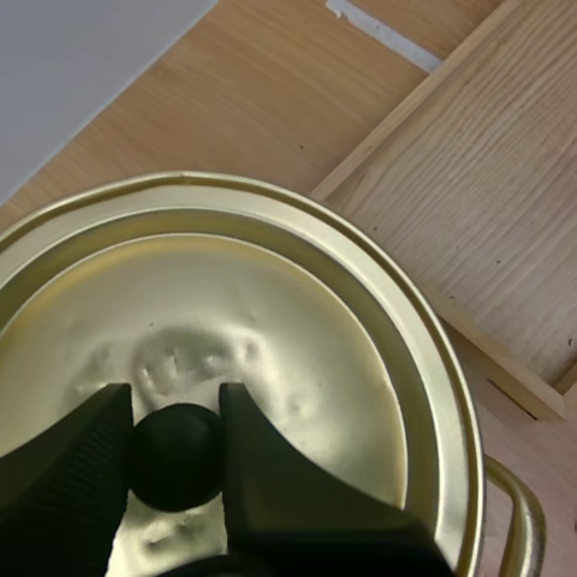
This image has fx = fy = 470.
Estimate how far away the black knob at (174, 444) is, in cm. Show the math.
Real size ≈ 2.6 cm
Endpoints: (174, 404), (174, 511)
Size in the image = 511 − 404 = 107 px
Distance = focal length × real size / size in the image = 470 × 2.6 / 107 = 11.4 cm
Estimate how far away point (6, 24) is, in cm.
33.3
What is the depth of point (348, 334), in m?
0.146
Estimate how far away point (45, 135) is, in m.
0.305
